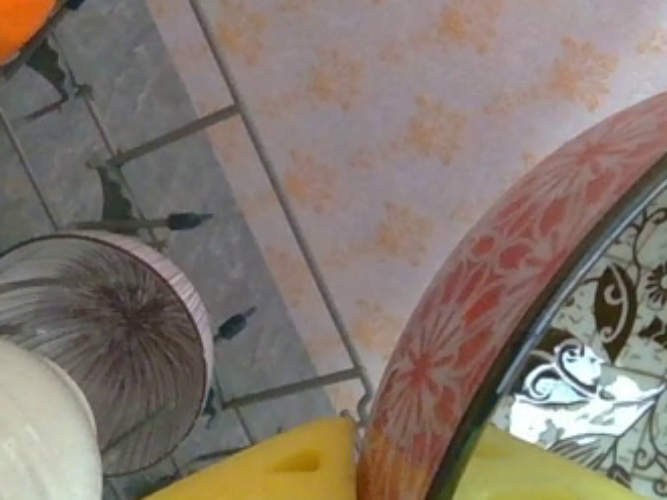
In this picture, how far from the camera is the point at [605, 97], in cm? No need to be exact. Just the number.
57
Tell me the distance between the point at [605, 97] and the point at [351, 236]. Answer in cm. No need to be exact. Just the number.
24
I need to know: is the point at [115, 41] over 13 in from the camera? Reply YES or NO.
YES
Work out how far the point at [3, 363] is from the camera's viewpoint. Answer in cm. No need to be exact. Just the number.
27
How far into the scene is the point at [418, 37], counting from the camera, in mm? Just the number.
609
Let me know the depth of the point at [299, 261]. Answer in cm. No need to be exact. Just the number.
72
